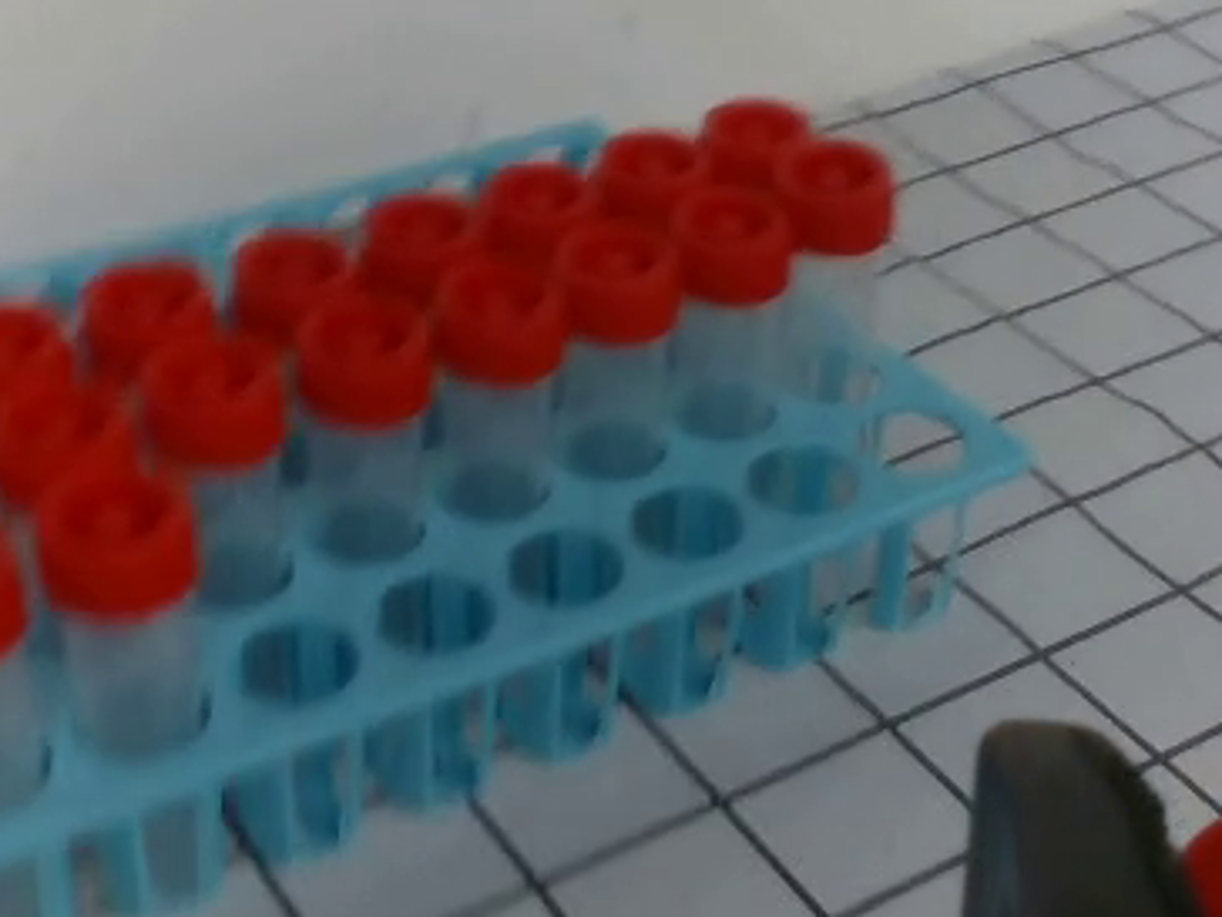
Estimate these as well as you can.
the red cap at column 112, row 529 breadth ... 28 millimeters
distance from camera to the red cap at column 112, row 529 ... 381 millimeters
